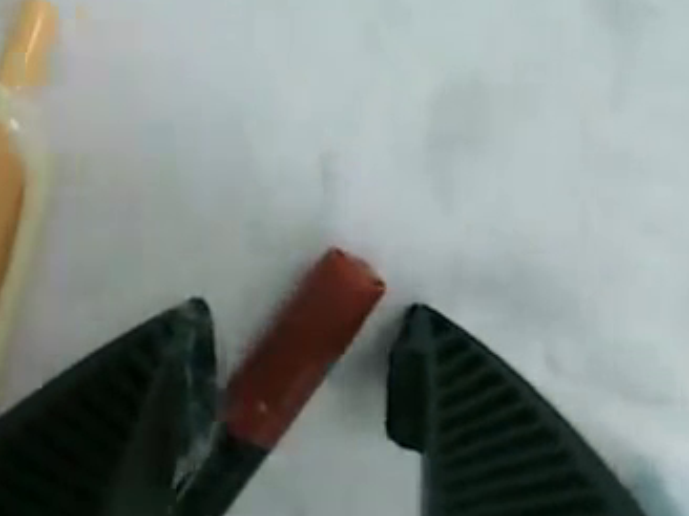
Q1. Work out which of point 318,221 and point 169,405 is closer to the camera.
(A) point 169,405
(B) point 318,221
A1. A

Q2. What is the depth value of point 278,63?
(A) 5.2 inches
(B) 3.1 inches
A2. A

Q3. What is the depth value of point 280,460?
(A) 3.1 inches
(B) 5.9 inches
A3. B

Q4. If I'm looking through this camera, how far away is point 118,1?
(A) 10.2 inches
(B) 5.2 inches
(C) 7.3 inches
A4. B

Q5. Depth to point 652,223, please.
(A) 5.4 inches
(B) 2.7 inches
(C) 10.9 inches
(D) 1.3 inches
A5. A

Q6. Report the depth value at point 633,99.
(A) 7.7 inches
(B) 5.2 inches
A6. B

